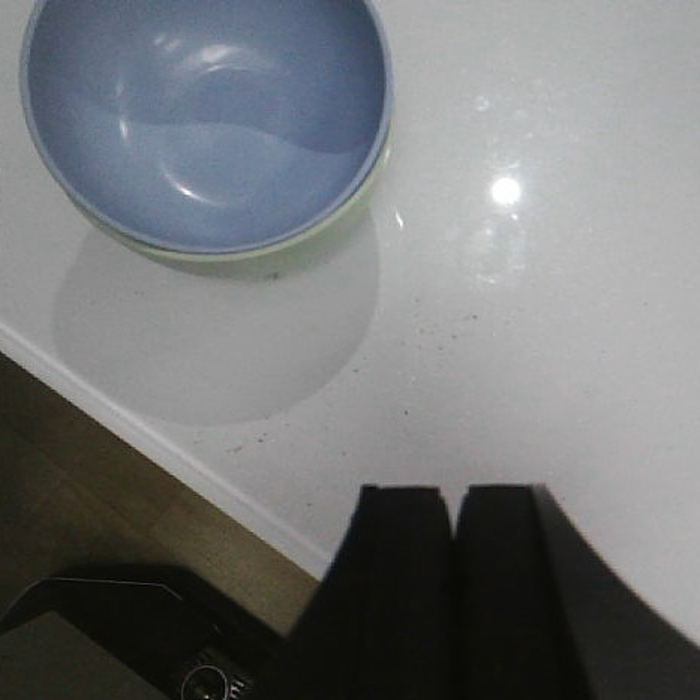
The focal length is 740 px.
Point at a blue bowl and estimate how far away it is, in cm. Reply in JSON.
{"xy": [210, 128], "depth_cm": 34.0}
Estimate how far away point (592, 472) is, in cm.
30.4
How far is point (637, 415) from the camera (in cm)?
31.4
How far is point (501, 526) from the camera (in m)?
0.101
